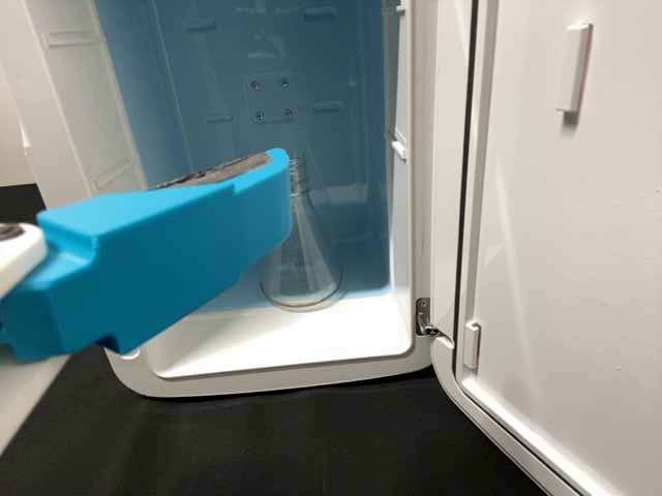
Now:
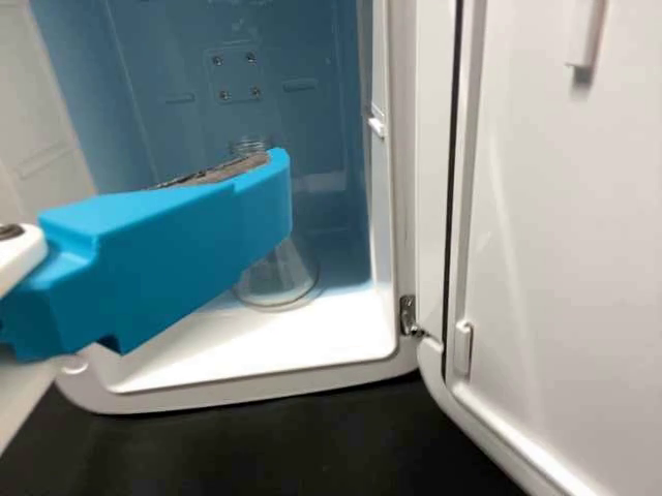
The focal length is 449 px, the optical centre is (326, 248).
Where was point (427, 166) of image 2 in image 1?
[443, 186]
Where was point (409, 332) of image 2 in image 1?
[423, 331]
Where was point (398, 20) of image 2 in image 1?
[420, 62]
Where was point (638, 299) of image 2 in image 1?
[616, 301]
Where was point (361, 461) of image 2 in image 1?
[379, 444]
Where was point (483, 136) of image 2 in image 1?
[491, 163]
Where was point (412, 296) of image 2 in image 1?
[427, 298]
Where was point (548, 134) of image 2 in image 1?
[544, 164]
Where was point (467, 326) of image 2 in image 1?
[475, 325]
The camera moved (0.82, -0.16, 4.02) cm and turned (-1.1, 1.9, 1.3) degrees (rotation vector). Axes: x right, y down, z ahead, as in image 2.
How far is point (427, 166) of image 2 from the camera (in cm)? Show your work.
Same point in image 1: (443, 186)
Lens distortion: small
Corrected for the turn = (443, 186) rotated by (1.1, -1.9, -1.3) degrees = (426, 175)
Disparity in y = 175 − 166 = 9 px, too small to triangulate
Depth by eye ≈ 24.4 cm
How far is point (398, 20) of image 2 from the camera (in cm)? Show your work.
Same point in image 1: (420, 62)
Lens distortion: small
Corrected for the turn = (420, 62) rotated by (1.1, -1.9, -1.3) degrees = (401, 51)
Disparity in y = 51 − 20 = 31 px
Pixels from centre = 51 − 248 = -197 px
Depth = (focal length × move down − pixels from centre × move ahead) / disparity = (449 × (-0.16) − (-197) × 4.02) / 31 = (-71.84 − (-791.94)) / 31 = 720.1 / 31 = 23.2 cm
